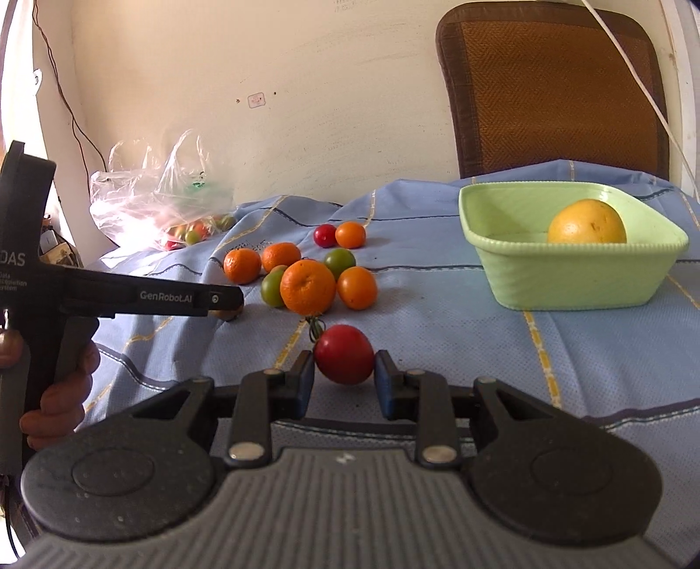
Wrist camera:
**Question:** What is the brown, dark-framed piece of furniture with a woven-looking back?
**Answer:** A chair

**Question:** How much distance separates the camera from the red tomato seen at (344, 355)?
**Answer:** 13.2 cm

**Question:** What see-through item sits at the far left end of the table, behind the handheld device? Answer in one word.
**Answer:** Bag

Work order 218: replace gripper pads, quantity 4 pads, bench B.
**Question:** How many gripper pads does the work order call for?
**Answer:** 4 pads

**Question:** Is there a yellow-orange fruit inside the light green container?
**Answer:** Yes, there is

**Question:** So how far is the blue cloth seen at (438, 333) from the red tomato seen at (344, 355)?
**Answer:** 8.1 cm

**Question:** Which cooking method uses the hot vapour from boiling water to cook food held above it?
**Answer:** Steaming

